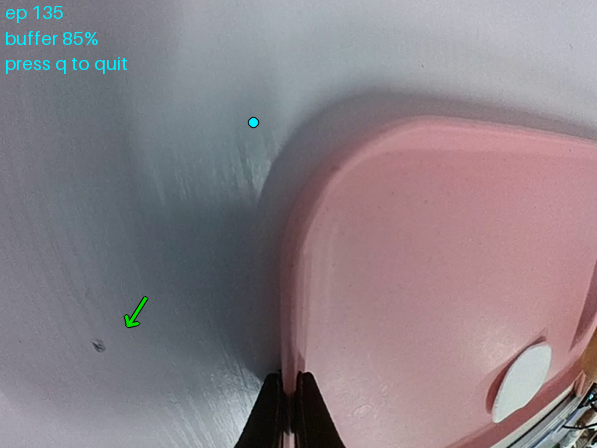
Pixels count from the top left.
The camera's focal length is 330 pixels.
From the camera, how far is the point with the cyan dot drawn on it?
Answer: The distance between the lens and the point with the cyan dot drawn on it is 7.0 cm.
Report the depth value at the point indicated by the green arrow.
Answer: The camera sees the point indicated by the green arrow at a depth of 7.6 cm.
